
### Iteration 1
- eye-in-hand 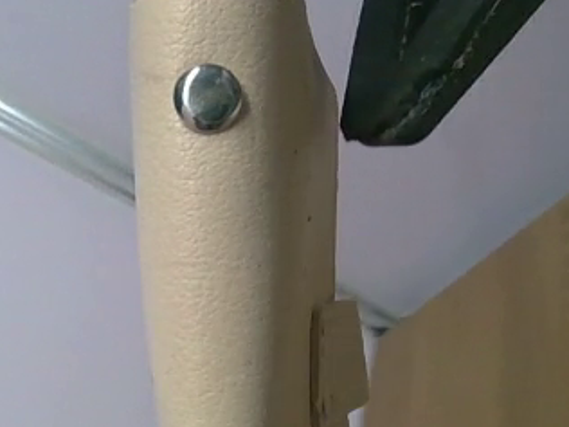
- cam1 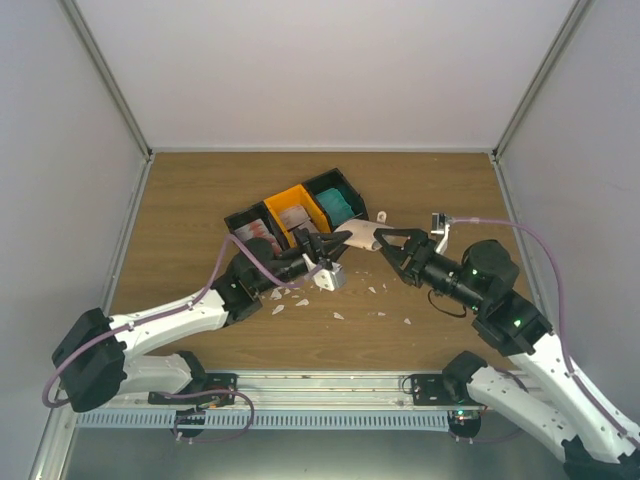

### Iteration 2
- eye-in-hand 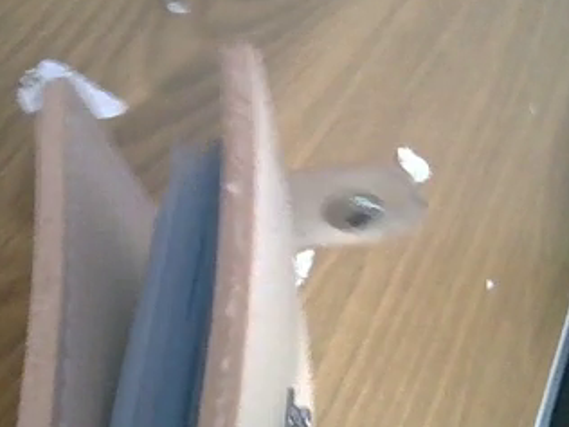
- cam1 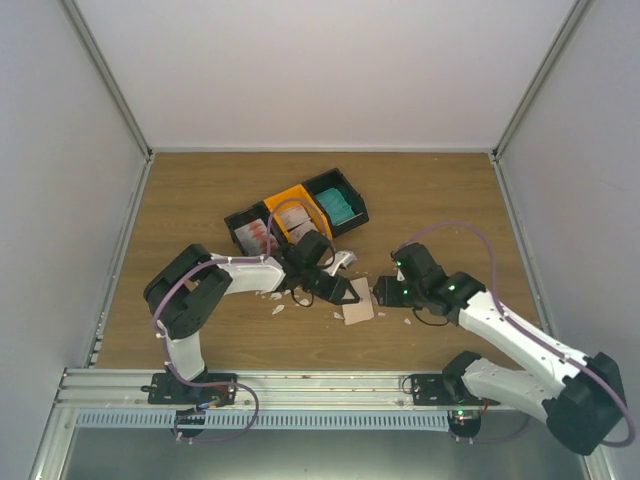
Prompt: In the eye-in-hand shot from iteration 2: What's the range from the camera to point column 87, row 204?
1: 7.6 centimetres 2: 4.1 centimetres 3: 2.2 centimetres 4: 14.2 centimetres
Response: 1

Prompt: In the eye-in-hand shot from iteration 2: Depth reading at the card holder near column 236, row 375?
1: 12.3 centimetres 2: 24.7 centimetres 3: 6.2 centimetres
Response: 3

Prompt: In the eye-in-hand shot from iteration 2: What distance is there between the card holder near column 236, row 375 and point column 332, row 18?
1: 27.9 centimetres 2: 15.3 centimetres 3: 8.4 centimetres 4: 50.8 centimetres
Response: 2

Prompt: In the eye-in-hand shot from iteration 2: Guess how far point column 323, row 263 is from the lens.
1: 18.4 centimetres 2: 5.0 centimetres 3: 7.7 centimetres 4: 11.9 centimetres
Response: 1

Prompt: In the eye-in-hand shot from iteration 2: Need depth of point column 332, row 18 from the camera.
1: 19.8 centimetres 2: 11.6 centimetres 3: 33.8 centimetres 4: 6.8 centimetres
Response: 1

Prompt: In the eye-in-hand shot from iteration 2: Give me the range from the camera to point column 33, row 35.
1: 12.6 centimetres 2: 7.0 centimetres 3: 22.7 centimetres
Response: 1

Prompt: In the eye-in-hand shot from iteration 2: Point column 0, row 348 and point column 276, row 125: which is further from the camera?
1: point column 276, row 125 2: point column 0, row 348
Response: 1

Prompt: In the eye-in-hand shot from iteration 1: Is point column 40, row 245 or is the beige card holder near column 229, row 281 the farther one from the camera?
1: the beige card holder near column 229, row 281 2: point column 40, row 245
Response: 2

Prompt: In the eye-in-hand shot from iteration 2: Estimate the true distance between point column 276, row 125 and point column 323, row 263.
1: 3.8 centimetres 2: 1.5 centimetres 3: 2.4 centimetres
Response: 1

